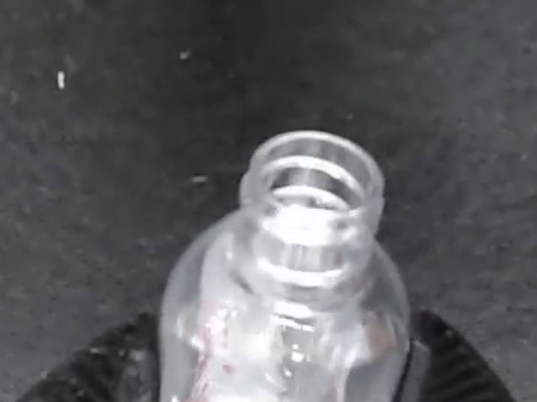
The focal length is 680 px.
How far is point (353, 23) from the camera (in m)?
0.097
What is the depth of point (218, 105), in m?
0.109
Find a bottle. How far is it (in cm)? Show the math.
Location: (286, 313)
Edges: (162, 364), (403, 364)
Apparent size = 403 - 162 = 241 px
Actual size ≈ 4.1 cm
Depth = focal length * actual size / apparent size = 680 * 4.1 / 241 = 11.6 cm
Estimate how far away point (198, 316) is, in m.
0.112
